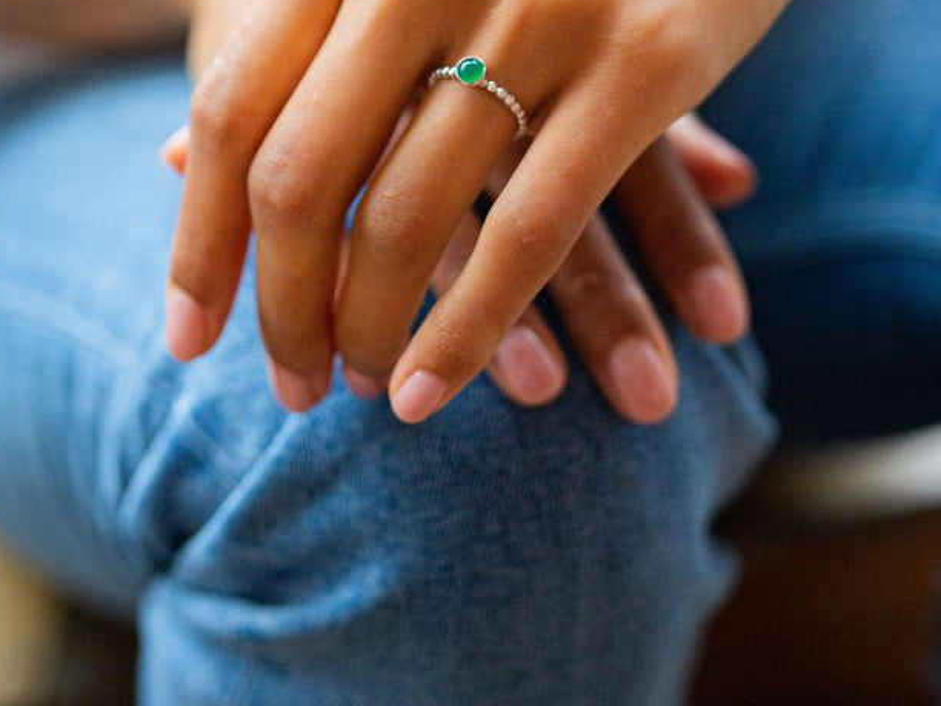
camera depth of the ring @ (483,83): 357 mm
